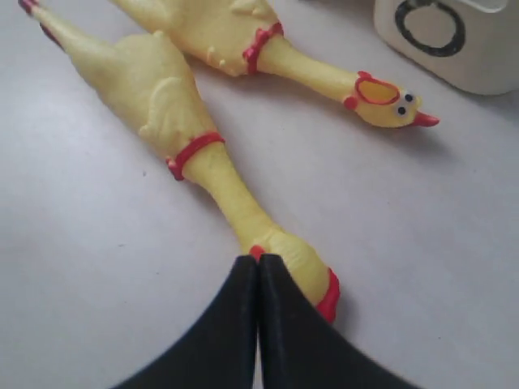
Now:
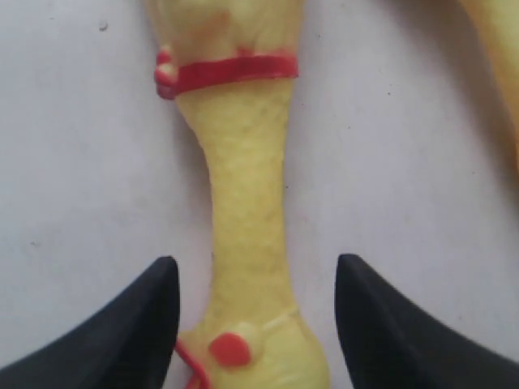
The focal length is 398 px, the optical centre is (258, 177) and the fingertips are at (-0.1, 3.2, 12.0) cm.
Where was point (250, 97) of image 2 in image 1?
[204, 154]
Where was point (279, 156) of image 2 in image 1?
[231, 170]
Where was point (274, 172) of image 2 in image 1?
[232, 176]
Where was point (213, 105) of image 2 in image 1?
[193, 165]
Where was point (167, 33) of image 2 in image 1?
[164, 152]
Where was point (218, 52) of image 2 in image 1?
[183, 145]
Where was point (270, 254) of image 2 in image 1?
[250, 208]
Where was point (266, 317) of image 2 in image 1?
[263, 233]
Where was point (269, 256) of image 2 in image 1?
[250, 209]
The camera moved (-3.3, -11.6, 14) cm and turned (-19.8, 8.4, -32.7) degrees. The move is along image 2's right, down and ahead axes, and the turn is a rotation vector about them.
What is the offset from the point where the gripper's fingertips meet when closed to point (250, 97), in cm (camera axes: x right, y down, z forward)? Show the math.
Same point in image 1: (204, 154)
Lens distortion: small
With the camera's turn undone = (204, 154) rotated by (19.8, -8.4, 32.7) degrees = (203, -36)
Parallax in y = -36 − 97 = -133 px
Pixels from centre = -36 − 177 = -213 px
Depth = (focal length × move down − pixels from centre × move ahead) ÷ parallax = (398 × (-11.6) − (-213) × 14) ÷ (-133) = (-4616.8 − (-2982)) ÷ (-133) = -1634.8 ÷ (-133) = 12.3 cm
Right of the camera = (x − centre x) × depth ÷ focal length = (250 − 258) × 12.3 ÷ 398 = -0.2 cm
Down from the camera = (y − centre y) × depth ÷ focal length = (97 − 177) × 12.3 ÷ 398 = -2.5 cm
From the fingertips = (right, down, depth) − fingertips = (-0.2, -2.5, 12.3) − (-0.1, 3.2, 12.0) = (-0.1, -5.7, 0.3) cm
Between the fingers? no
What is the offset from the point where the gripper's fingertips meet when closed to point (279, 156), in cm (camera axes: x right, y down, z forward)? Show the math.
Same point in image 1: (231, 170)
Lens distortion: small
With the camera's turn undone = (231, 170) rotated by (19.8, -8.4, 32.7) degrees = (220, -1)
Parallax in y = -1 − 156 = -157 px
Pixels from centre = -1 − 177 = -178 px
Depth = (focal length × move down − pixels from centre × move ahead) ÷ parallax = (398 × (-11.6) − (-178) × 14) ÷ (-157) = (-4616.8 − (-2492)) ÷ (-157) = -2124.8 ÷ (-157) = 13.5 cm
Right of the camera = (x − centre x) × depth ÷ focal length = (279 − 258) × 13.5 ÷ 398 = 0.7 cm
Down from the camera = (y − centre y) × depth ÷ focal length = (156 − 177) × 13.5 ÷ 398 = -0.7 cm
From the fingertips = (right, down, depth) − fingertips = (0.7, -0.7, 13.5) − (-0.1, 3.2, 12.0) = (0.8, -3.9, 1.5) cm
Between the fingers? no
